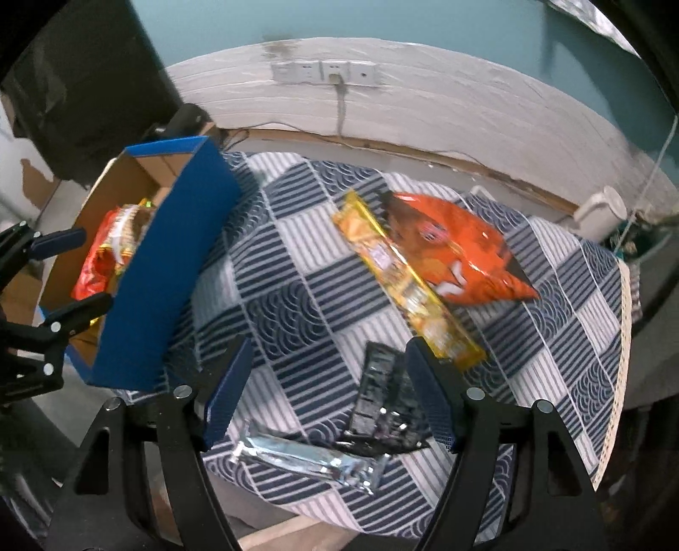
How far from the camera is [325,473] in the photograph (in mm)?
182

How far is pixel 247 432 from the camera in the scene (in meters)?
0.212

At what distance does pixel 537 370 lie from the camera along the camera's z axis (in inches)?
8.75

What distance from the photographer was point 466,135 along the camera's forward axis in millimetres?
641

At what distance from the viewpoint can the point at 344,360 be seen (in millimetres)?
257

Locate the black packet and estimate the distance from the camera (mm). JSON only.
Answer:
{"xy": [380, 399], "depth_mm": 217}

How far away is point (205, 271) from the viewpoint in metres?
0.313

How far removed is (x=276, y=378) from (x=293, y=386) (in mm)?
19

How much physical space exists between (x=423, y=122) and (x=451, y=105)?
114 millimetres

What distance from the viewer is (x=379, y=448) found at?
19.6cm

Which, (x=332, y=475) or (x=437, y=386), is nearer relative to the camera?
(x=437, y=386)

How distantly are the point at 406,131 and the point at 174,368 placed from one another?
0.858 m

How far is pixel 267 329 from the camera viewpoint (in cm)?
26.8

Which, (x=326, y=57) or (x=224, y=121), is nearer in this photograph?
(x=326, y=57)

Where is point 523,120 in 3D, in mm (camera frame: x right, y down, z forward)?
(549, -434, 485)

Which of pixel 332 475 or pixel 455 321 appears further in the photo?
pixel 455 321

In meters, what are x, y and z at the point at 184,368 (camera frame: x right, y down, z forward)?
(-0.168, 0.110, 0.260)

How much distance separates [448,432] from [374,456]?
0.176 metres
